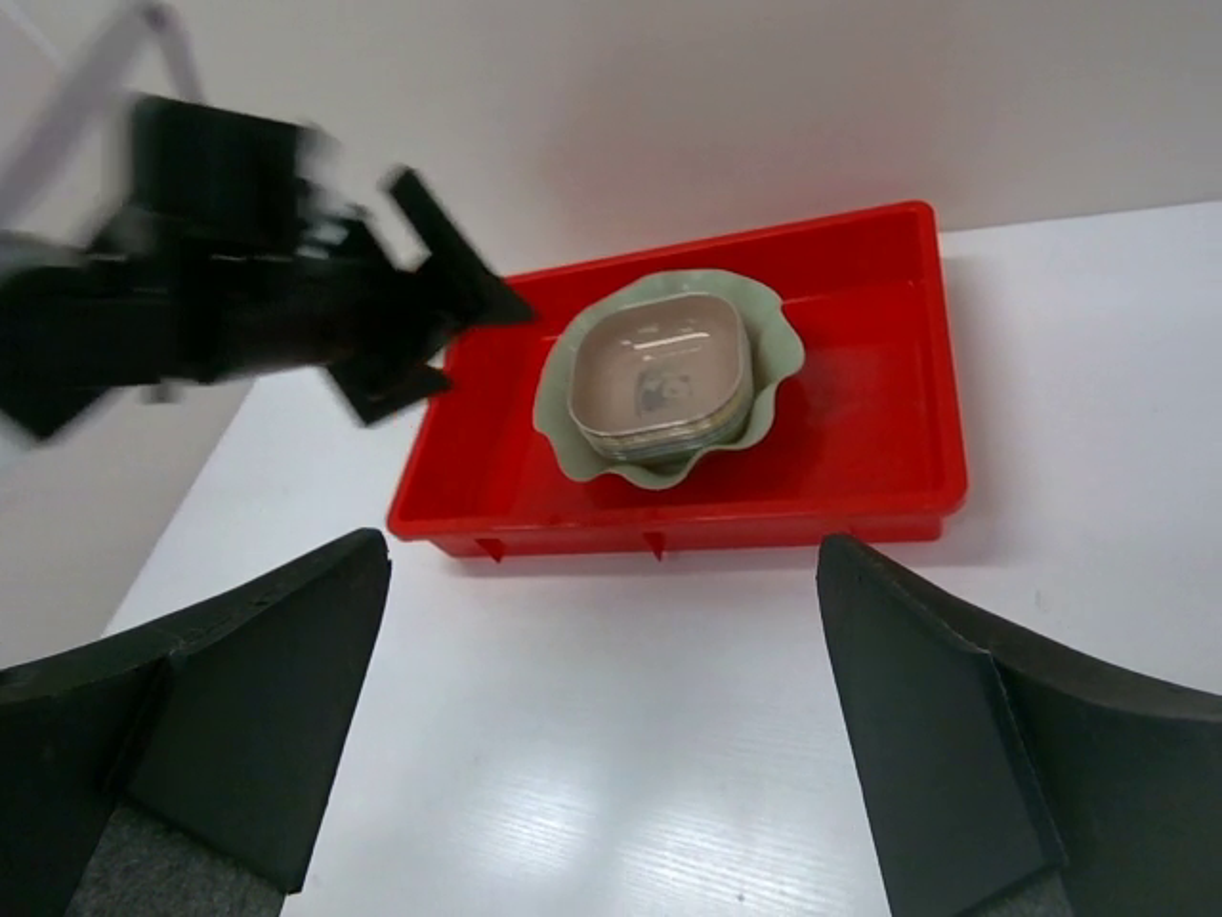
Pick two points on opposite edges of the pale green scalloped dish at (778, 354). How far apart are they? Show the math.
True size ≈ 21.5 cm
Opposite edges: (547, 437), (786, 317)
Apparent size = sqrt((786 - 547)^2 + (437 - 317)^2) = 267 px
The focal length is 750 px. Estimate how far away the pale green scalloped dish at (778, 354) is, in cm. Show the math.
Depth = focal length * true size / apparent size = 750 * 21.5 / 267 = 60.4 cm
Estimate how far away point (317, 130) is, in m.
0.74
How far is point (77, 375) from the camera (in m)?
0.28
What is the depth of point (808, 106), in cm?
60.5
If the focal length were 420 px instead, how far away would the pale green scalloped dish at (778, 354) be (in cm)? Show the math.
Depth = focal length * true size / apparent size = 420 * 21.5 / 267 = 33.8 cm
